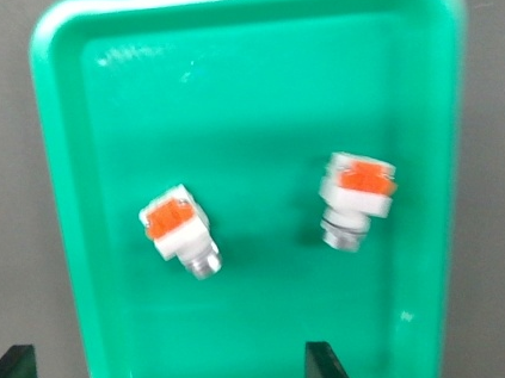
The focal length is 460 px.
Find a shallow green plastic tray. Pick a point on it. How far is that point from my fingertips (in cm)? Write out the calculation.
Where the fingertips would meet: at (172, 374), depth: about 16.4 cm
Shallow green plastic tray: at (223, 87), depth: about 31.4 cm
Forward = object depth - fingertip depth = 31.4 - 16.4 = 15.0 cm
Right of the fingertips: about 2.5 cm
Down from the fingertips: about -13.8 cm
Distance = sqrt(forward^2 + right^2 + down^2) = sqrt(15.0^2 + 2.5^2 + (-13.8)^2) = 20.5 cm
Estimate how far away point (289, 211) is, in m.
0.340
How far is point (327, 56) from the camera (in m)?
0.308
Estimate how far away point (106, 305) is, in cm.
34.4
